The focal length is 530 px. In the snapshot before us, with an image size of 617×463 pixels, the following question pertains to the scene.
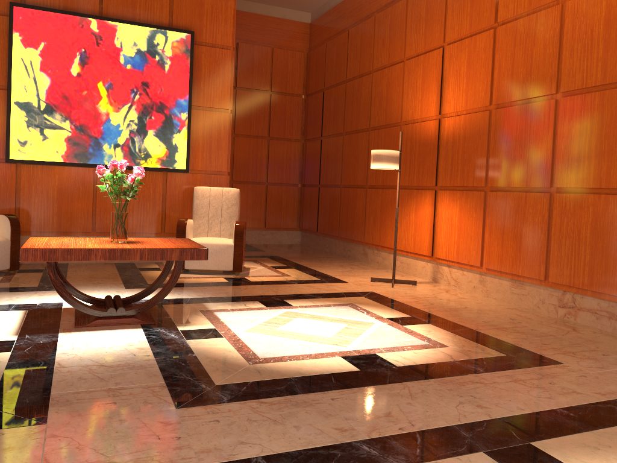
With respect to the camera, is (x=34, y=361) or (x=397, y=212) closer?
(x=34, y=361)

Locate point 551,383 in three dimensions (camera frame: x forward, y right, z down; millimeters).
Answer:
(2843, 1295, 924)

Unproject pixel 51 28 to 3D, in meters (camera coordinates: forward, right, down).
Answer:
(5.95, -2.87, -2.02)

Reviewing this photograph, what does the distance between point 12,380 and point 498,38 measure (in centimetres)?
487

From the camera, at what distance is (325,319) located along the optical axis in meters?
4.06

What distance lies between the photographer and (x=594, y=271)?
4.15m

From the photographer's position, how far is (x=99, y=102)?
6184 mm

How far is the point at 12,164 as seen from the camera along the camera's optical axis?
593cm

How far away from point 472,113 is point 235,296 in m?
3.04

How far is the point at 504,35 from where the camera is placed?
5113 mm

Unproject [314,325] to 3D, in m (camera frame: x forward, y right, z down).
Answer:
(3.86, 0.04, 0.83)

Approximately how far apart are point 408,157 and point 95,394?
4.91 m

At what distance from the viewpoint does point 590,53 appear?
4.23 m

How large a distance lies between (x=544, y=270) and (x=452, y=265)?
1.29 metres

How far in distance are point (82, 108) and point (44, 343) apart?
3.72 metres

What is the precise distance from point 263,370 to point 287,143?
6974 millimetres

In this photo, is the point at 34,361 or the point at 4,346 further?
the point at 4,346

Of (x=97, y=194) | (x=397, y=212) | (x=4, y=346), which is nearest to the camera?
(x=4, y=346)

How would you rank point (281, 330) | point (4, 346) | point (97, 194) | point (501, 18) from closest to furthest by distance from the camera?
point (4, 346), point (281, 330), point (501, 18), point (97, 194)

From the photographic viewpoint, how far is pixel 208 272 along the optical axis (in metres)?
6.01

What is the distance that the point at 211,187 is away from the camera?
6.34m

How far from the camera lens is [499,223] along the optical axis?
5101 mm

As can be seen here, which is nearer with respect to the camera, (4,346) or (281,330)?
(4,346)
